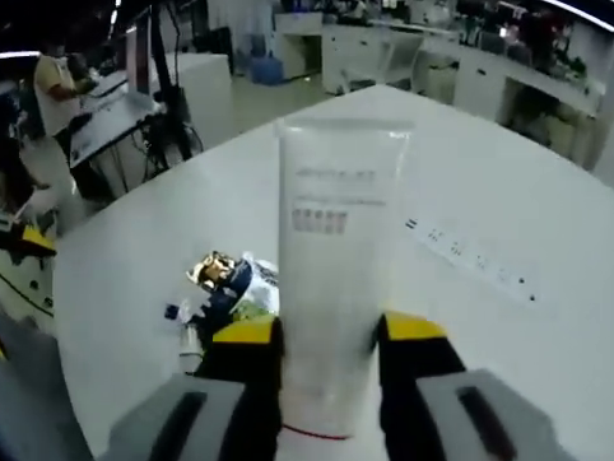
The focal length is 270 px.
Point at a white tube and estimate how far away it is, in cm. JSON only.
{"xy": [338, 261], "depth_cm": 10.0}
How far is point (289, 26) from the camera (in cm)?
291.2
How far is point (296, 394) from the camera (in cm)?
9.4
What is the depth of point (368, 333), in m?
0.10
